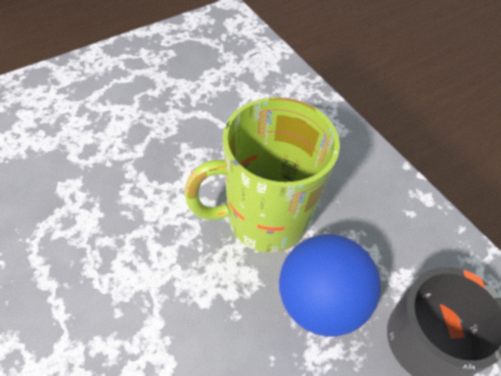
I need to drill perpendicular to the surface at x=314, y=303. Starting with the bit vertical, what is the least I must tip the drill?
52 deg
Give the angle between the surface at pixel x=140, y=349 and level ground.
0 deg
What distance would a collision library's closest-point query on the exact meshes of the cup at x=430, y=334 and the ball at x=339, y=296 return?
1.5 cm
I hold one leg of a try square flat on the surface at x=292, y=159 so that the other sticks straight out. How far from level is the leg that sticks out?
3 deg
